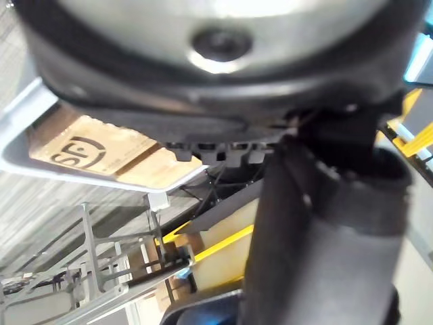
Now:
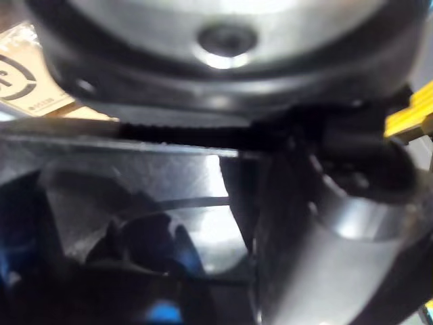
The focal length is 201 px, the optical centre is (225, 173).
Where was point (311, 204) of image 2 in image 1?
on the gripper
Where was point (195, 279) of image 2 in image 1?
out of view
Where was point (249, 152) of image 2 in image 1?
moved
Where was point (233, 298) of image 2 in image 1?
out of view
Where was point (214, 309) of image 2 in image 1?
out of view
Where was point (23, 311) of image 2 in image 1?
out of view
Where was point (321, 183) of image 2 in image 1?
on the gripper
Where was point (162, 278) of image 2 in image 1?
out of view
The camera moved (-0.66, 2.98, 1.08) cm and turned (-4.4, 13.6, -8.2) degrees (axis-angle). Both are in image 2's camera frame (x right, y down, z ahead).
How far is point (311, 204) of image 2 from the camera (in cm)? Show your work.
Match in image 1: it moves with the camera, so can't triangulate
Depth by eye: about 3.7 cm
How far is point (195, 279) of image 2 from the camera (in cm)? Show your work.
Match in image 1: out of view, so can't triangulate
Depth by eye: about 10.1 cm
